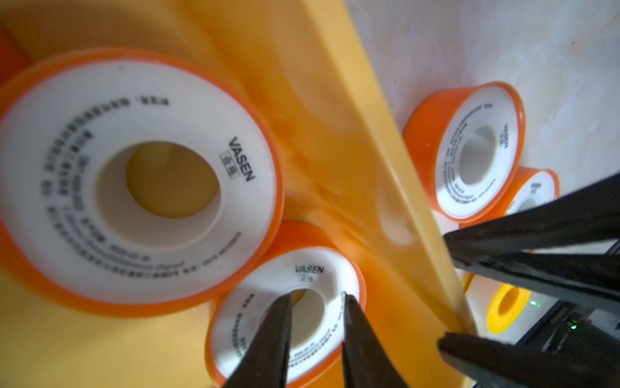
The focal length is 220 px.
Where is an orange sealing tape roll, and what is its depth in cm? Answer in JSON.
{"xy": [463, 135], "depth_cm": 10.5}
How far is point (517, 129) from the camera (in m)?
0.118
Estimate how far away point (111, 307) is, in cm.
6.2
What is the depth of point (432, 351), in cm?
9.6
